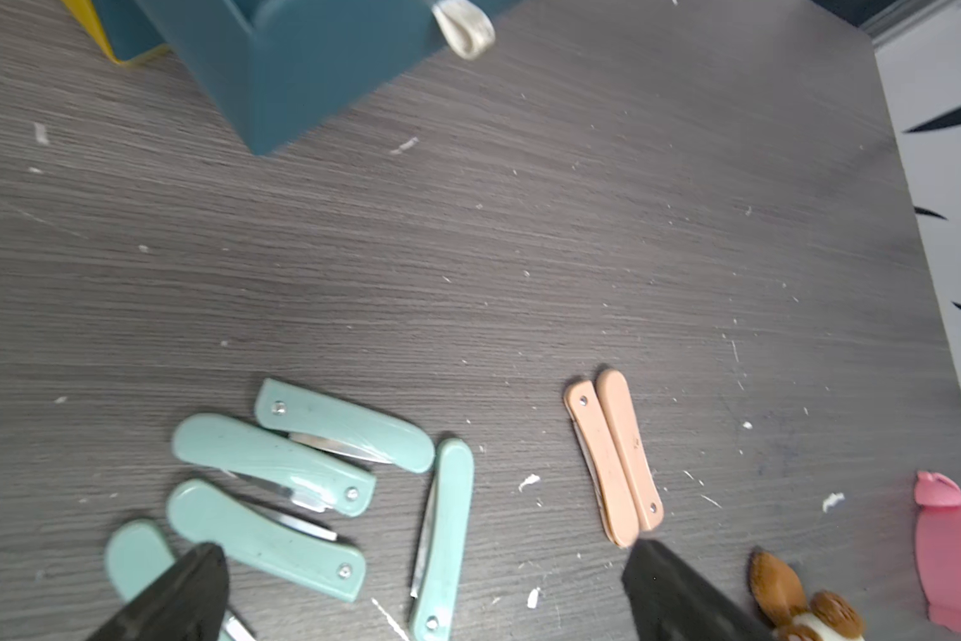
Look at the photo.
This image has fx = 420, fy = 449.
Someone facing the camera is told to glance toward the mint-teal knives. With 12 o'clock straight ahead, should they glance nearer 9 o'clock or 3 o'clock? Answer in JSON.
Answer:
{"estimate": "3 o'clock"}
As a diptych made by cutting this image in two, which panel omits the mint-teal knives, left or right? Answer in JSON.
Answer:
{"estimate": "right"}
